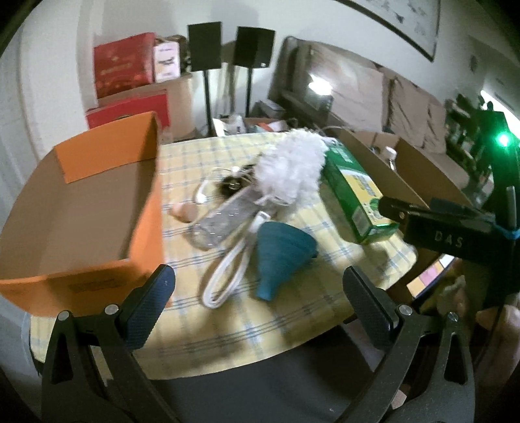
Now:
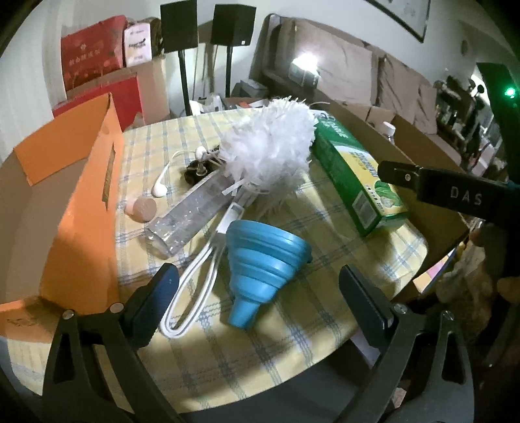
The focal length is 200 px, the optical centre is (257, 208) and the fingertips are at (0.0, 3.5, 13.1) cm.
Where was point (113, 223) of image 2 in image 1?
[160, 221]
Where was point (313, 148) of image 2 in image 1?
[323, 171]
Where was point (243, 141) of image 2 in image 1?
[271, 165]
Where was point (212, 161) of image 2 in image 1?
[244, 178]
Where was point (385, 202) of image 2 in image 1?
[377, 214]
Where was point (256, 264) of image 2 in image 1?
[277, 255]
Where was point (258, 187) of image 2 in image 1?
[280, 200]
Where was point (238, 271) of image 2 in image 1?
[264, 260]
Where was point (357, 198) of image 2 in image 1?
[355, 212]
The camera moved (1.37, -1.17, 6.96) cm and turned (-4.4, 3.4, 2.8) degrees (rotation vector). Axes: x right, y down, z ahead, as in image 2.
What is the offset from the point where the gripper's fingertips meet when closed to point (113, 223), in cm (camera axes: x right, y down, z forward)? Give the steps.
In image 1: (160, 221)
Lens distortion: too large to triangulate
Depth by eye ≈ 18.6 cm
Right of the camera ≈ -16.5 cm
Down from the camera ≈ 1.7 cm
From the fingertips = (right, down, depth) − fingertips = (-16.5, 1.7, 18.6) − (0.0, 3.5, 13.1) = (-16.5, -1.8, 5.5) cm
Between the fingers? no
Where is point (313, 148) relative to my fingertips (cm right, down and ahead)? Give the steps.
In image 1: (323, 171)
Lens distortion: small
With the camera's turn undone = (323, 171) rotated by (4.4, -3.4, -2.8) degrees = (309, 153)
Disparity in y = 153 − 148 = 5 px, too small to triangulate
Depth by eye ≈ 30.8 cm
Right of the camera ≈ 9.1 cm
Down from the camera ≈ -9.9 cm
From the fingertips = (right, down, depth) − fingertips = (9.1, -9.9, 30.8) − (0.0, 3.5, 13.1) = (9.1, -13.4, 17.7) cm
Between the fingers? no
